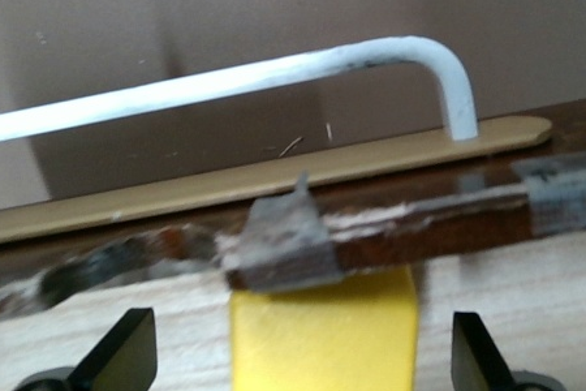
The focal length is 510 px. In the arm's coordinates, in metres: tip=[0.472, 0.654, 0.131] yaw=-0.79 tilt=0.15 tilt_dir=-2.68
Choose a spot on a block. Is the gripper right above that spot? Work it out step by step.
Block: at (322, 359)
Going straight down, the gripper lands at: (308, 323)
Error right in the image ≈ 0.006 m
Error up in the image ≈ -0.003 m
Image right, in the arm's axes = (cos(yaw), sin(yaw)) = (cos(-0.79), sin(-0.79)) = (0.704, -0.710)
Image up, in the arm's axes = (-sin(yaw), cos(yaw)) = (0.710, 0.704)
Move = error right · image right + error up · image up = 0.006 · (0.704, -0.710) + (-0.003) · (0.710, 0.704) = (0.002, -0.006) m
Target = tip + move = (0.472, 0.654) + (0.002, -0.006) = (0.474, 0.648) m
Length of the move = √(0.002² + (-0.006)²) = 0.006 m
Lined up (within 0.02 m)? 0.006 < 0.02, so yes
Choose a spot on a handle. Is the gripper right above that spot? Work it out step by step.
Handle: at (222, 80)
Going straight down, the gripper lands at: (308, 323)
Error right in the image ≈ -0.022 m
Error up in the image ≈ 0.079 m
Image right, in the arm's axes = (cos(yaw), sin(yaw)) = (cos(-0.79), sin(-0.79)) = (0.704, -0.710)
Image up, in the arm's axes = (-sin(yaw), cos(yaw)) = (0.710, 0.704)
Move = error right · image right + error up · image up = -0.022 · (0.704, -0.710) + 0.079 · (0.710, 0.704) = (0.041, 0.071) m
Target = tip + move = (0.472, 0.654) + (0.041, 0.071) = (0.513, 0.725) m
Length of the move = √(0.041² + 0.071²) = 0.082 m
Lined up (within 0.02 m)? 0.082 ≥ 0.02, so no
